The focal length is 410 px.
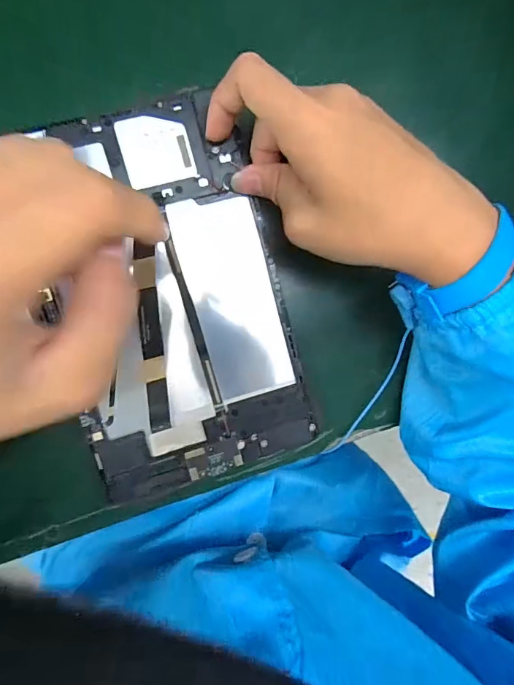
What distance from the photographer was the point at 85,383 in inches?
6.06

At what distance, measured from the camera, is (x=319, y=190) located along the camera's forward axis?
8.35 inches

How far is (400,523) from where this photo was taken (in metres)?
0.452

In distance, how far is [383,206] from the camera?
0.649ft

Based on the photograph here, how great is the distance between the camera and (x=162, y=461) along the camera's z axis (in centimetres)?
27.6

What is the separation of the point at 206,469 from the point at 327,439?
9.4cm

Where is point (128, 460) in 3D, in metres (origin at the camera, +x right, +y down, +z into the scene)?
(-0.086, 0.079, 0.275)

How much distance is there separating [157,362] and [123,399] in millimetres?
32

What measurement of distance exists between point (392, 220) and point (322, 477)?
34.7 cm

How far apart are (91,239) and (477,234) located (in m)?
0.178

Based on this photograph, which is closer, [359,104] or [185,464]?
[359,104]

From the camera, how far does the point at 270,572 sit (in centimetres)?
27.8

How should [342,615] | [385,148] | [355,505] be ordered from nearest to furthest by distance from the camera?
[385,148] < [342,615] < [355,505]

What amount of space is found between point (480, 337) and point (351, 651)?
192 mm

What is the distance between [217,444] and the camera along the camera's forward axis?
0.280 m

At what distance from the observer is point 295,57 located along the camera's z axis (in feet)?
1.177

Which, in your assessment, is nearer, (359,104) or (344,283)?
(359,104)

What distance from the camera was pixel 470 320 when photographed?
21.8cm

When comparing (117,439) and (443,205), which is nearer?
(443,205)

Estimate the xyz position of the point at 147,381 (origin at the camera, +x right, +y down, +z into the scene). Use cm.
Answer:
(-7.3, 2.6, 27.3)

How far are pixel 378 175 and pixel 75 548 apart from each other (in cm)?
47.1

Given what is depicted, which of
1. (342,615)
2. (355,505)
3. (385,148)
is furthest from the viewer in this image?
(355,505)

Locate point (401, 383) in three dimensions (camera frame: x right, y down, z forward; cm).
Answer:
(10.9, 3.1, 30.9)
